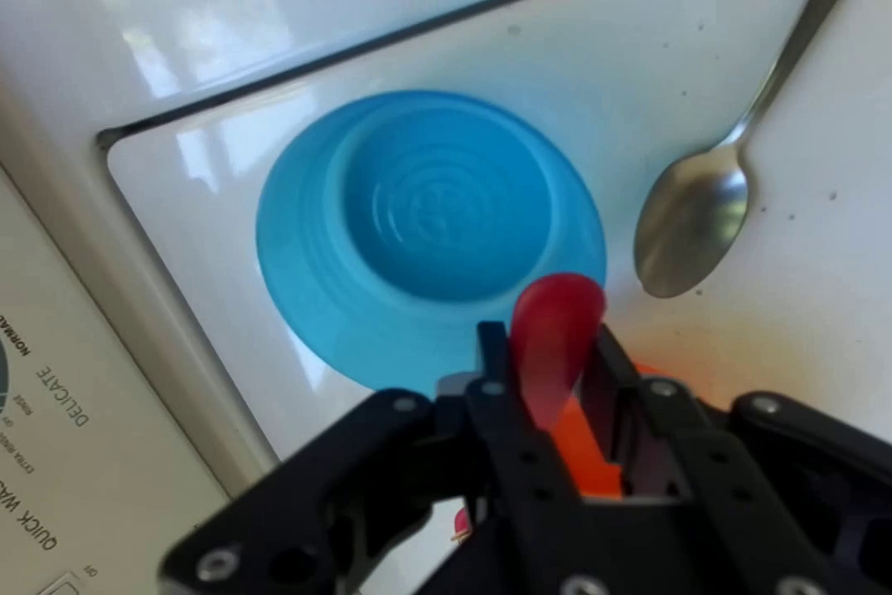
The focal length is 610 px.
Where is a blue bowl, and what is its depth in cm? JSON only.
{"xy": [426, 207], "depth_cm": 23.9}
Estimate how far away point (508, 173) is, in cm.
22.7
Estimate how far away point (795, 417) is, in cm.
11.5
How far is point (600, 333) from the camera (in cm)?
15.7
